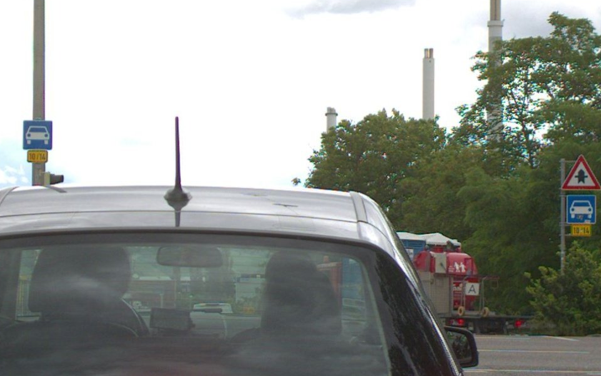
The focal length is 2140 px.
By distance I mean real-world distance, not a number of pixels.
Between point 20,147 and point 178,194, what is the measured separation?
37770mm

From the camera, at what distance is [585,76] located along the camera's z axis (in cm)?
7194

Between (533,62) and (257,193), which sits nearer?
(257,193)

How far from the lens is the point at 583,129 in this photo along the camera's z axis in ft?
202

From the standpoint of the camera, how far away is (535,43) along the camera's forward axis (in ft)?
248

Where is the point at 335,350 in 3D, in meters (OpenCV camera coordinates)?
(0.08, 0.39, 5.14)

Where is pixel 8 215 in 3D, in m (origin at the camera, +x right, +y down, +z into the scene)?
(-0.77, 0.07, 5.62)

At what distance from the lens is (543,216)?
2425 inches

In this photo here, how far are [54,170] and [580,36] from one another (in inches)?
1327

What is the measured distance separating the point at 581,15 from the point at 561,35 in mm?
1945

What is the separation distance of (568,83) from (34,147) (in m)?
32.8

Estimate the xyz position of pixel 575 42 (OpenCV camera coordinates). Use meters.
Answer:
(9.44, -4.94, 73.59)

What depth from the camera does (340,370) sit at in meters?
5.58

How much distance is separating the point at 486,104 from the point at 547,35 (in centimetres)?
351

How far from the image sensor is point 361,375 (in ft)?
17.9

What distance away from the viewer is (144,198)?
6.45m

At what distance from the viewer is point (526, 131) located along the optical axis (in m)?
75.1

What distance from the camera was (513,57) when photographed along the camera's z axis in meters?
76.2

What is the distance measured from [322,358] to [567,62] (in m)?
69.5
